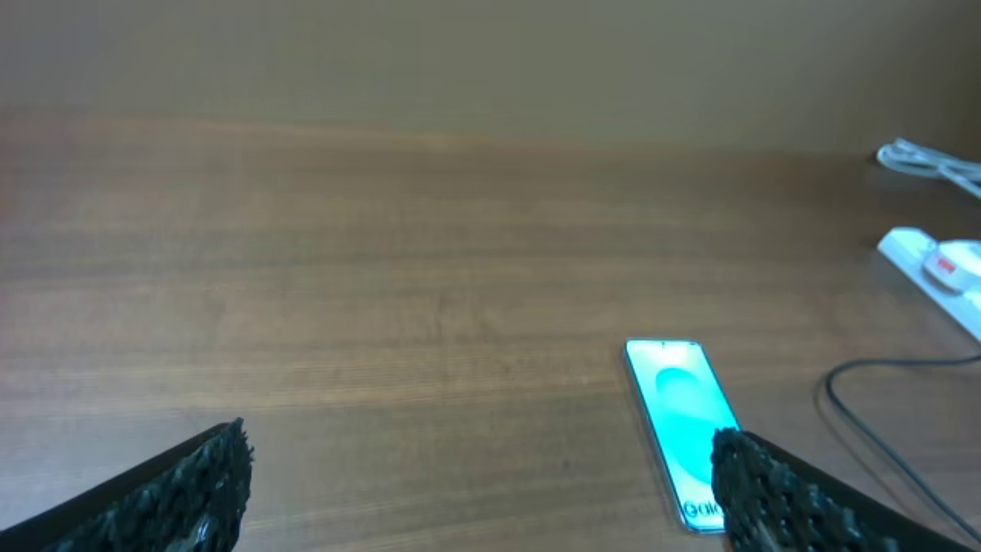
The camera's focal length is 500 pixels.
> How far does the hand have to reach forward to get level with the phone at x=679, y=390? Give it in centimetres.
It's 22.9 centimetres.
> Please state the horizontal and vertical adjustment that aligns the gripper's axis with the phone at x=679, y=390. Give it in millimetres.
Move the gripper 143 millimetres to the right and 169 millimetres down.
